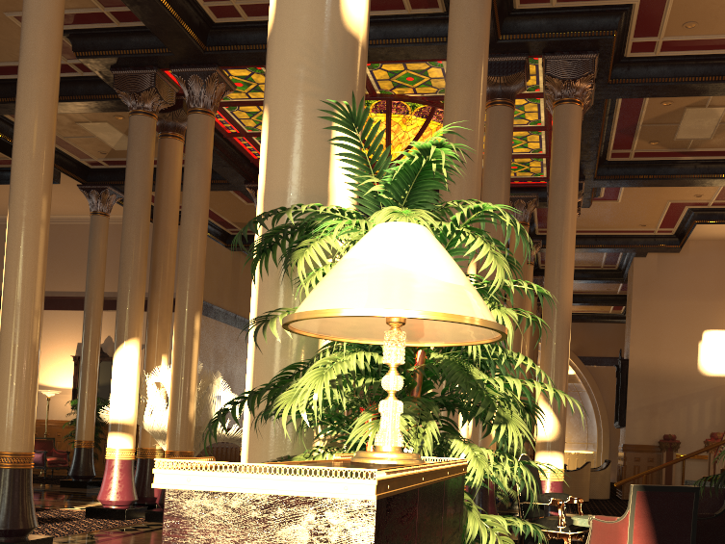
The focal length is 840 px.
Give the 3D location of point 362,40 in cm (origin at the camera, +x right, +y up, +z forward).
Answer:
(-1, 78, 308)

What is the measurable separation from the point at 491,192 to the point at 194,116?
13.3 feet

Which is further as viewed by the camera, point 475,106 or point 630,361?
point 630,361

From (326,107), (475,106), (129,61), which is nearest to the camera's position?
(326,107)

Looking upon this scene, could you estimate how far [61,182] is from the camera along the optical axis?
1869 centimetres

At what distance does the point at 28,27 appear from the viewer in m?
8.24

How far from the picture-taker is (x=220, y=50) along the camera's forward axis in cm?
1119

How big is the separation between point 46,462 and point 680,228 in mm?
14844

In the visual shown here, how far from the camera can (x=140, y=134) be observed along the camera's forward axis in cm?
1174

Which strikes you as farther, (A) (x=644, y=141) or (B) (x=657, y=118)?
(A) (x=644, y=141)

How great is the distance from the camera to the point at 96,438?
1920cm

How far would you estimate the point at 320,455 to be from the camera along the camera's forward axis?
7.36ft

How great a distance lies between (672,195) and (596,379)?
15.4 metres

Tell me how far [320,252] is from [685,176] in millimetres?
13699

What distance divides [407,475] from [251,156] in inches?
594

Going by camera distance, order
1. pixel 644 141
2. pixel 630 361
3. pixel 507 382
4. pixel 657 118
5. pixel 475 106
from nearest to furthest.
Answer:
pixel 507 382
pixel 475 106
pixel 657 118
pixel 644 141
pixel 630 361

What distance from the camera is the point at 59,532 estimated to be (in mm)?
9095

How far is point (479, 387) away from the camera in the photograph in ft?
7.37

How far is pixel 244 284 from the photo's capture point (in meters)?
23.2

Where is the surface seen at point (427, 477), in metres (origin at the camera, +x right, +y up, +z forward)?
(0.10, -0.29, 1.17)

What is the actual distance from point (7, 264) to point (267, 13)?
4.65 m

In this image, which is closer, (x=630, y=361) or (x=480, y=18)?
(x=480, y=18)

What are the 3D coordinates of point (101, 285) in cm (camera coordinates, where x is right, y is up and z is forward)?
(-510, -31, 1697)
